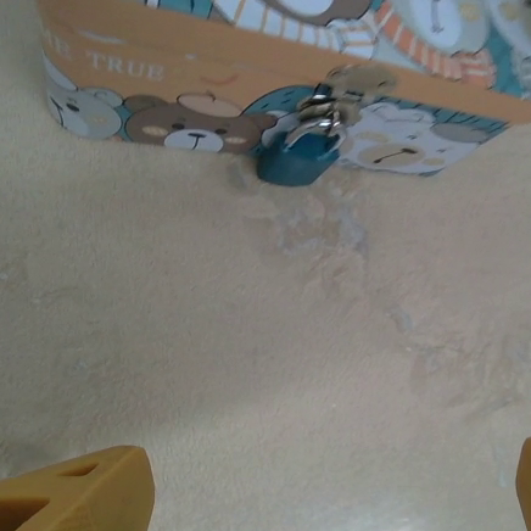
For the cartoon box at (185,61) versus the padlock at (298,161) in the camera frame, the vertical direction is up.
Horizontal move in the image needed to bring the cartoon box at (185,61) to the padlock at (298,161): right.
